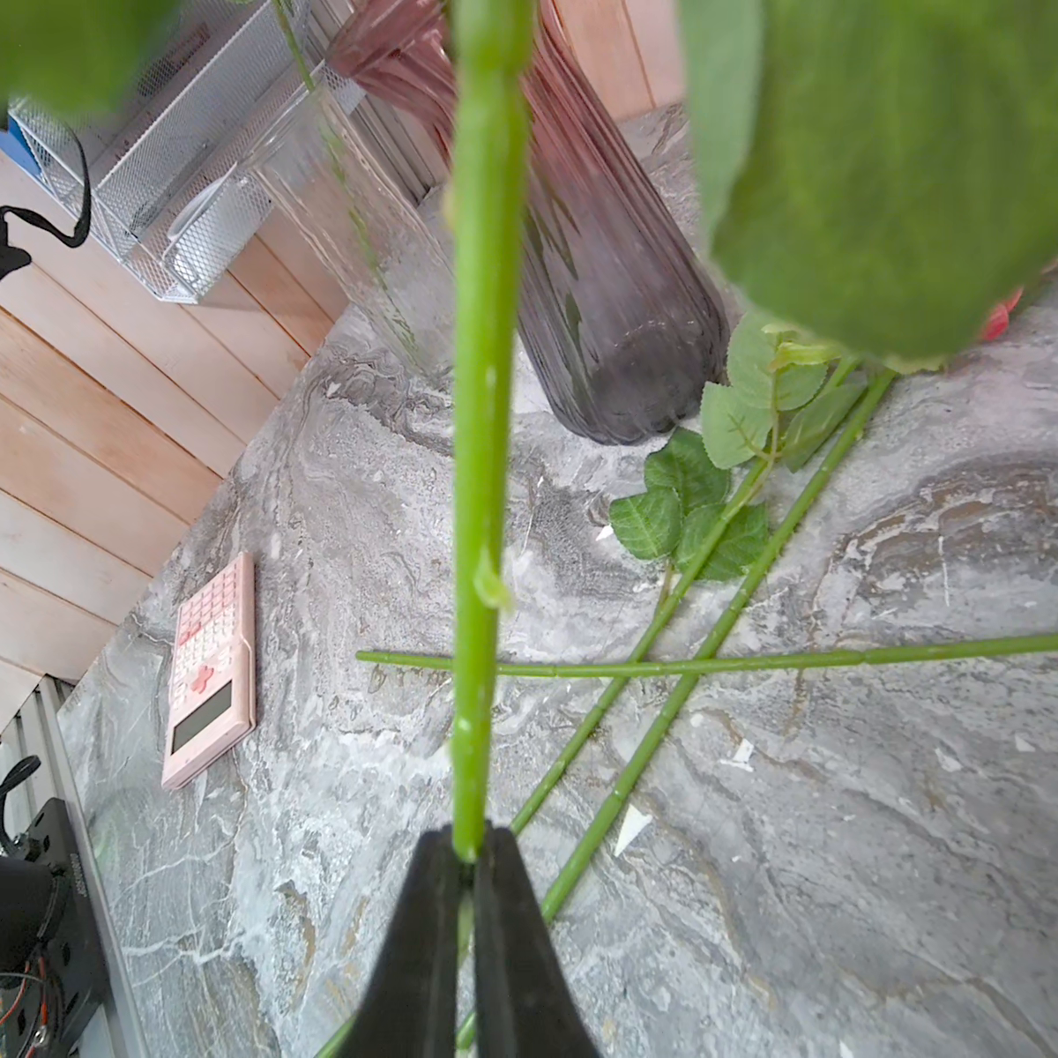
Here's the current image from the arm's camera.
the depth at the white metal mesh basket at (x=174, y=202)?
Around 59.9 centimeters.
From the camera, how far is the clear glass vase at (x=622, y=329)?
Close to 28.8 centimeters.
